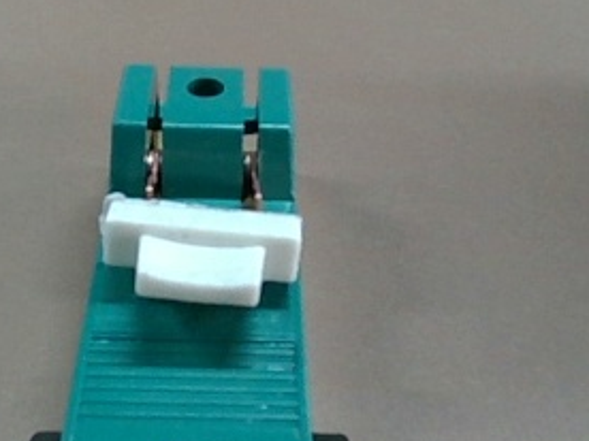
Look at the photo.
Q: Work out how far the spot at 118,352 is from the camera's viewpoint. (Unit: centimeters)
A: around 15.3 centimeters
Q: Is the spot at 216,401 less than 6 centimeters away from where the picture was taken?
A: no
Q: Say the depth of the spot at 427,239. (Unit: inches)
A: around 9.2 inches
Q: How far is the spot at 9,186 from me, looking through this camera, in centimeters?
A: around 23.6 centimeters
